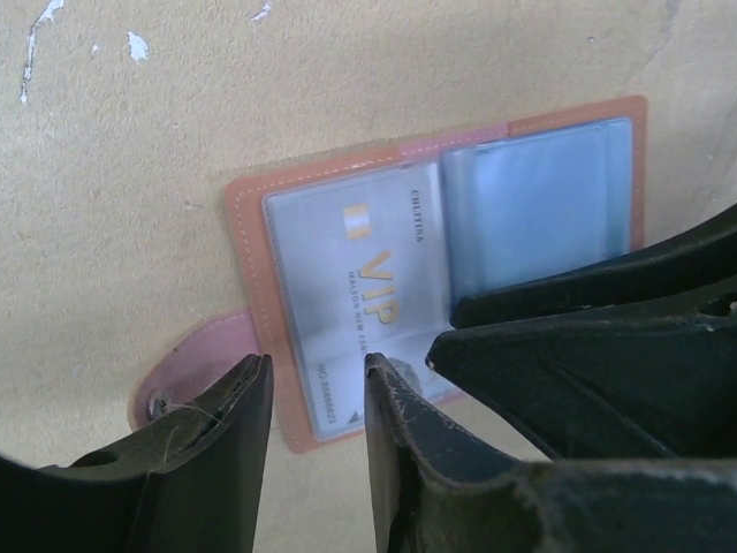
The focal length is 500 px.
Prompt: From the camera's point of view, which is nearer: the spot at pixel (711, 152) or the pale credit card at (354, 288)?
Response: The pale credit card at (354, 288)

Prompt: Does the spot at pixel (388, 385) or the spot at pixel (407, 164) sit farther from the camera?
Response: The spot at pixel (407, 164)

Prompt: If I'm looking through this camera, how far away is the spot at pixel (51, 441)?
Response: About 0.156 m

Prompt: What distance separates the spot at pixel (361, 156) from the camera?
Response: About 0.165 m

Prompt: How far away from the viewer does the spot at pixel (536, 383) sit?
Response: About 0.147 m

